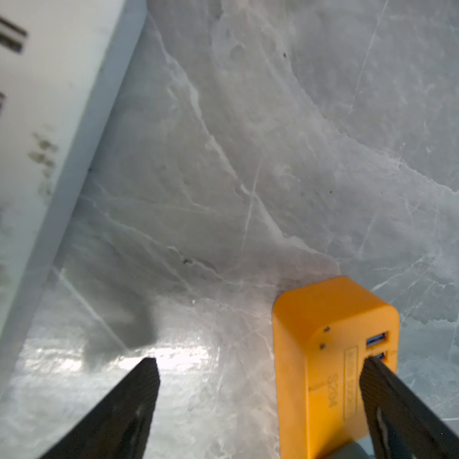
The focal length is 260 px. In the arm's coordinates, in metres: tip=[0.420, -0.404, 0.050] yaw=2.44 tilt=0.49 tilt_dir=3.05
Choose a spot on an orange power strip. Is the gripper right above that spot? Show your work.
Orange power strip: pixel (303, 358)
Going straight down, the gripper lands at: (238, 329)
Error right in the image ≈ 0.017 m
Error up in the image ≈ 0.002 m
Image right, in the arm's axes = (cos(yaw), sin(yaw)) = (cos(2.44), sin(2.44)) = (-0.764, 0.645)
Image up, in the arm's axes = (-sin(yaw), cos(yaw)) = (-0.645, -0.764)
Move = error right * image right + error up * image up = 0.017 * (-0.764, 0.645) + 0.002 * (-0.645, -0.764) = (-0.014, 0.009) m
Target = tip + move = (0.420, -0.404) + (-0.014, 0.009) = (0.406, -0.395) m
Distance to move = sqrt((-0.014)^2 + 0.009^2) = 0.017 m
Lined up (within 0.02 m)? 0.017 < 0.02, so yes
